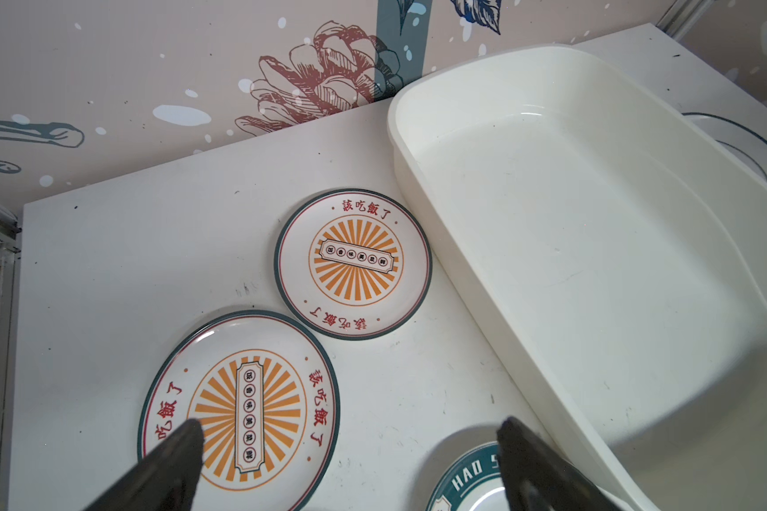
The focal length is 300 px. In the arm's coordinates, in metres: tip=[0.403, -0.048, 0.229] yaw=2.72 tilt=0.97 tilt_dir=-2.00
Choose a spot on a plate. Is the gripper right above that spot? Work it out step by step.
Plate: pixel (269, 426)
Going straight down, the gripper lands at: (344, 436)
Offset right in the image ≈ -0.072 m
Offset up in the image ≈ 0.008 m
Image right, in the arm's axes = (cos(yaw), sin(yaw)) = (cos(2.72), sin(2.72)) = (-0.912, 0.409)
Image up, in the arm's axes = (-sin(yaw), cos(yaw)) = (-0.409, -0.912)
Move = offset right × image right + offset up × image up = -0.072 × (-0.912, 0.409) + 0.008 × (-0.409, -0.912) = (0.062, -0.037) m
Target = tip + move = (0.403, -0.048) + (0.062, -0.037) = (0.465, -0.085) m
Length of the move = √(0.062² + (-0.037)²) = 0.072 m
Lined up (within 0.02 m)? 0.072 ≥ 0.02, so no
